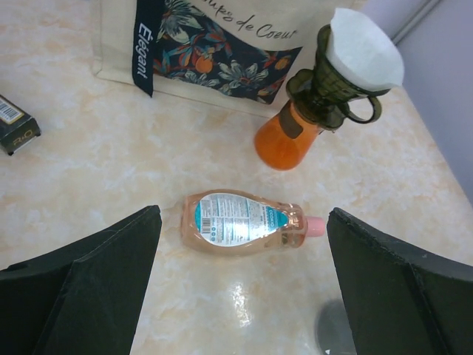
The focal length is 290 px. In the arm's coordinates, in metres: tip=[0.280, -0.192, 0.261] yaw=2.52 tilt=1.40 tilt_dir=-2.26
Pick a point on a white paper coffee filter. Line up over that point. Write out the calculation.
White paper coffee filter: pixel (363, 55)
Where the gripper would land: (171, 287)
Gap right in the picture ≈ 0.138 m
Gap up in the picture ≈ 0.204 m
Picture right, in the arm's axes = (cos(yaw), sin(yaw)) = (cos(2.52), sin(2.52)) = (-0.813, 0.582)
Picture up, in the arm's axes = (-sin(yaw), cos(yaw)) = (-0.582, -0.813)
Move = gap right × picture right + gap up × picture up = 0.138 × (-0.813, 0.582) + 0.204 × (-0.582, -0.813) = (-0.231, -0.086) m
Goal = tip + move = (0.280, -0.192) + (-0.231, -0.086) = (0.049, -0.278) m
Distance to move = √((-0.231)² + (-0.086)²) = 0.246 m
Lined up already (within 0.02 m)? 0.246 ≥ 0.02, so no
